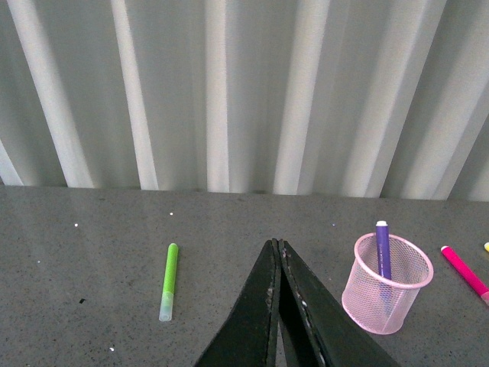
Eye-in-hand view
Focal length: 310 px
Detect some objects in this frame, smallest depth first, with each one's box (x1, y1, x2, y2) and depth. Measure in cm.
1. pink mesh cup: [342, 233, 433, 335]; 36.0 cm
2. purple marker: [376, 221, 391, 280]; 38.4 cm
3. green marker: [159, 243, 178, 322]; 39.1 cm
4. pink marker: [441, 246, 489, 305]; 50.7 cm

